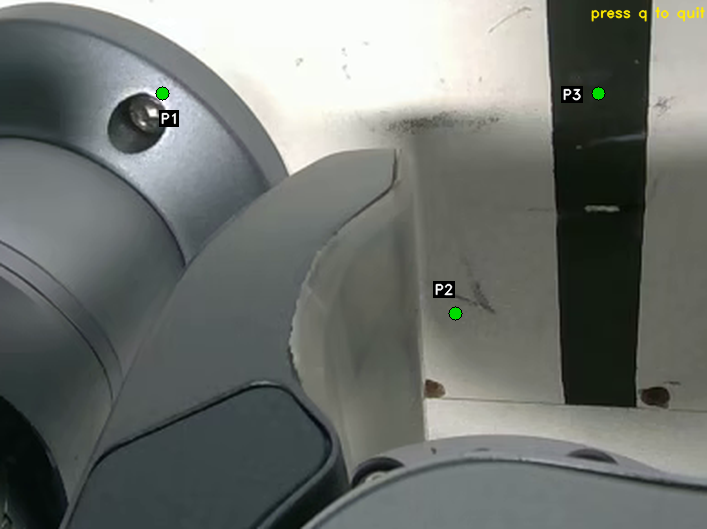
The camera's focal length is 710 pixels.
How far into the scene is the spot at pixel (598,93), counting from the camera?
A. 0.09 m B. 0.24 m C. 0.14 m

C.

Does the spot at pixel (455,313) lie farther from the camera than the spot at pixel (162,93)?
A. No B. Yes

B.

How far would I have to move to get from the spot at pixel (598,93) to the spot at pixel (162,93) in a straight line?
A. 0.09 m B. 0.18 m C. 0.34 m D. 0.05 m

A.

